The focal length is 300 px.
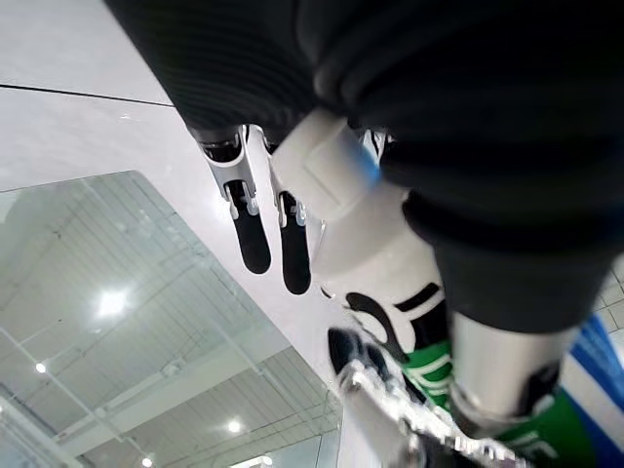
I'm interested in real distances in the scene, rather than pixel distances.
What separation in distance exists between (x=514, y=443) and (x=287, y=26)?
0.403 feet

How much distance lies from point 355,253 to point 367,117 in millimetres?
30

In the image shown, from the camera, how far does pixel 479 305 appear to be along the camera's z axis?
0.217 ft

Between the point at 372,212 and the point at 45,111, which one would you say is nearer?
the point at 372,212

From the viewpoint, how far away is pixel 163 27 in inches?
2.50

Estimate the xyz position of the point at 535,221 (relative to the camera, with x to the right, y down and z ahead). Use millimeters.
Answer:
(36, -5, 51)

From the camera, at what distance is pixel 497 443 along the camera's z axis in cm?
9.0

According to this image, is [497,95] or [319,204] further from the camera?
[319,204]

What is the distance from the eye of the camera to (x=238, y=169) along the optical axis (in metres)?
0.15

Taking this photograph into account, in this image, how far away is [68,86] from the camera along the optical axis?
22.19 inches

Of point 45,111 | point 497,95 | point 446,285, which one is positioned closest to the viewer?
point 497,95

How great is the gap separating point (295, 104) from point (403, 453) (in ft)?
0.33

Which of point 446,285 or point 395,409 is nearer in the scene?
point 446,285

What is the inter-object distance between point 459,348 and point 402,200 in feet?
0.13

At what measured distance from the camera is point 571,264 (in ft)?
0.17

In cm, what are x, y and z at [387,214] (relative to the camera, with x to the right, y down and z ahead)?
(1.5, -0.9, 6.8)

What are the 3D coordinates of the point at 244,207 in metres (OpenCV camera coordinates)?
(-0.040, -0.025, 0.163)

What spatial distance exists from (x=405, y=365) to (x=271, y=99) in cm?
8.0

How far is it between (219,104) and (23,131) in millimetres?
596

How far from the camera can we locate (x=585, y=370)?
77 millimetres

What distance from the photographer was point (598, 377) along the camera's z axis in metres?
0.08

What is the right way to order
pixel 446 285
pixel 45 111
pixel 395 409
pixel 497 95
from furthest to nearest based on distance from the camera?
1. pixel 45 111
2. pixel 395 409
3. pixel 446 285
4. pixel 497 95

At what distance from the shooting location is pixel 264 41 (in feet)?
0.22
